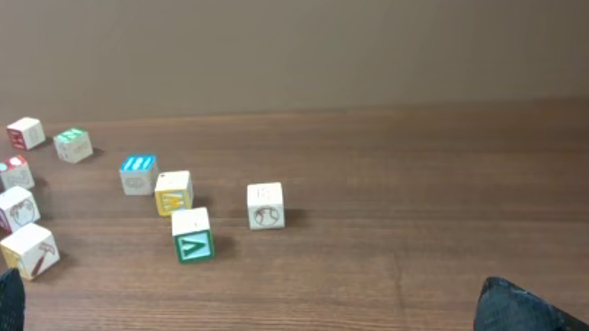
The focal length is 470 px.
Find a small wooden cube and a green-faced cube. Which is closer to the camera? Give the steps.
Small wooden cube: pixel (28, 246), depth ≈ 36.8 cm
Green-faced cube: pixel (73, 142), depth ≈ 54.8 cm
Depths: 36.8 < 54.8
Closer: small wooden cube
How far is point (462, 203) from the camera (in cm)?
41.3
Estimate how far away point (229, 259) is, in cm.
37.6
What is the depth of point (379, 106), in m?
0.61
